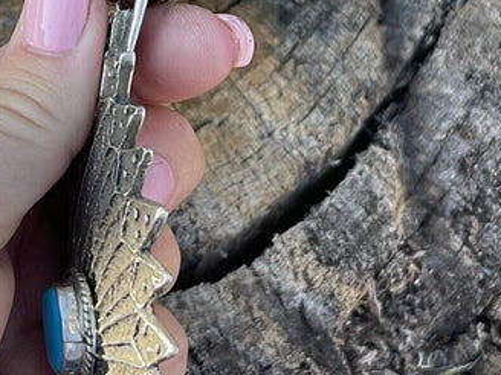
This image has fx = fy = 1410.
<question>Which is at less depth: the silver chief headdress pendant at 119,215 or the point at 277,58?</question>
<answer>It looks like the silver chief headdress pendant at 119,215 is nearer.</answer>
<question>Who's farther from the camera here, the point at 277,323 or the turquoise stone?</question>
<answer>The more distant is the point at 277,323.</answer>
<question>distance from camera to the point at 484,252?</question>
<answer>Estimated at 30.3 cm.</answer>
